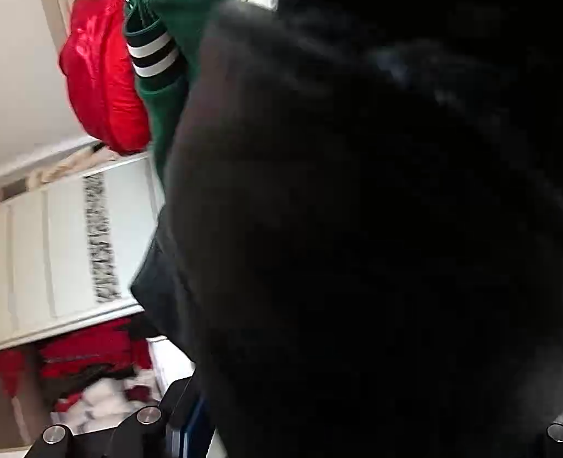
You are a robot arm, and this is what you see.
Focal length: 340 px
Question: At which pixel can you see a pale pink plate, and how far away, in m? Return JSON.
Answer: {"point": null, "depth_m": null}

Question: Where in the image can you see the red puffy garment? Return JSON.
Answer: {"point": [104, 75]}

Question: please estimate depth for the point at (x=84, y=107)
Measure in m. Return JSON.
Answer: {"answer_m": 0.93}

